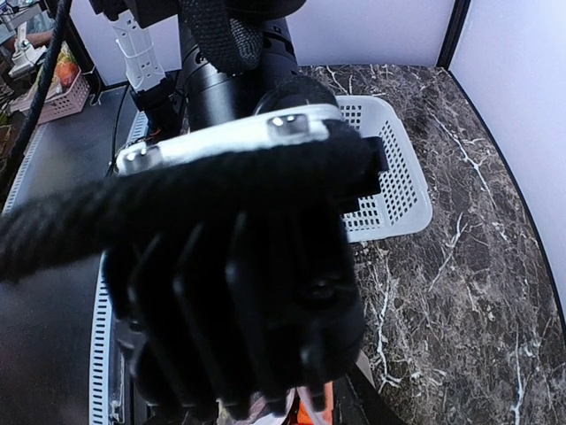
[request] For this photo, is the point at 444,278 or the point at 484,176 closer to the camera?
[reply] The point at 444,278.
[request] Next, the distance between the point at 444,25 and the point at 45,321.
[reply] 1.168 m.
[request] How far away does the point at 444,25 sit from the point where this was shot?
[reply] 0.638 m.
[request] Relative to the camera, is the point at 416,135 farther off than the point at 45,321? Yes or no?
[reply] Yes.
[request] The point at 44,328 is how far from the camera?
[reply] 0.418 m.
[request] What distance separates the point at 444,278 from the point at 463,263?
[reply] 0.050 m.
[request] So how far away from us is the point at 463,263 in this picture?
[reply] 0.437 m.
